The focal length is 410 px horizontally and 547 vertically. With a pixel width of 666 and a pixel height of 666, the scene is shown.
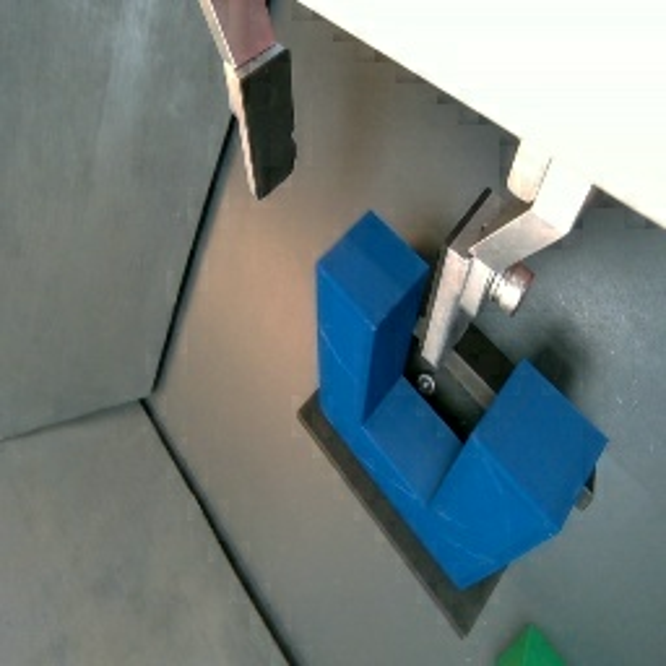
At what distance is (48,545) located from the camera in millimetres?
341

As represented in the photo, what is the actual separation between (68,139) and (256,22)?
0.23 metres

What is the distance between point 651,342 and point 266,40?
179mm

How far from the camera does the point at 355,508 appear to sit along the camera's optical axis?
0.26 m

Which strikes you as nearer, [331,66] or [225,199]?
[331,66]

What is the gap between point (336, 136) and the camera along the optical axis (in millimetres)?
248

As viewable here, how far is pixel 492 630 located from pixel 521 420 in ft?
0.47

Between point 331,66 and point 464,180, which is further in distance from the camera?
point 331,66

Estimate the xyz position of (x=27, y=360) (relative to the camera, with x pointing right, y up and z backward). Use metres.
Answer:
(-0.259, -0.018, -0.348)

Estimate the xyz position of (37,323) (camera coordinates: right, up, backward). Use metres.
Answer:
(-0.241, 0.005, -0.336)

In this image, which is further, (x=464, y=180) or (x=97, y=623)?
(x=97, y=623)

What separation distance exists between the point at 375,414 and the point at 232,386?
0.16 meters

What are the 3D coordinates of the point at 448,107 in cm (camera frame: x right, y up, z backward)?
(6.4, 8.8, -21.1)

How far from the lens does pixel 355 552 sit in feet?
0.88

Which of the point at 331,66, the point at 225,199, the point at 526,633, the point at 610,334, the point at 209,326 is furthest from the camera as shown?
the point at 209,326

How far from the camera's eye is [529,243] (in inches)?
3.86

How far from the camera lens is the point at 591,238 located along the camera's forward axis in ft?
0.59

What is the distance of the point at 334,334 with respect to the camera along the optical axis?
168mm

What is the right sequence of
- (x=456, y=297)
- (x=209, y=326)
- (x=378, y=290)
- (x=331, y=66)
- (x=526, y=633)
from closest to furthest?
(x=456, y=297) < (x=378, y=290) < (x=526, y=633) < (x=331, y=66) < (x=209, y=326)

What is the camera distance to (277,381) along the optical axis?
0.960 ft

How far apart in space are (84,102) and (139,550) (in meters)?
0.26

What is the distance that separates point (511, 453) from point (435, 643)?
0.16 metres

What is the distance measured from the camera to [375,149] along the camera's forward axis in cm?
23.5
